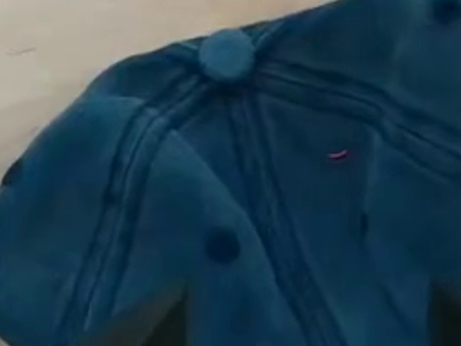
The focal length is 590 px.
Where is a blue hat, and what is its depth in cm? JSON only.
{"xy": [277, 165], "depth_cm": 19.2}
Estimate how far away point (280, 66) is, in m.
0.190
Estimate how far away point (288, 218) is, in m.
0.192
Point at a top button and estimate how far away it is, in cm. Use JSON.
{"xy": [227, 46], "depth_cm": 19.1}
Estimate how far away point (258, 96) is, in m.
0.192
